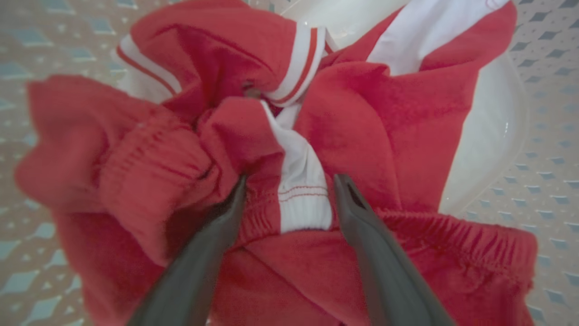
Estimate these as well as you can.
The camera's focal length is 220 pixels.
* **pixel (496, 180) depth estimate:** 137 millimetres
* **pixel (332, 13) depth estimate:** 150 millimetres
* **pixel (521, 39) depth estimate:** 124 millimetres
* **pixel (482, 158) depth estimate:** 151 millimetres
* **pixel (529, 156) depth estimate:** 127 millimetres
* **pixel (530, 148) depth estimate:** 129 millimetres
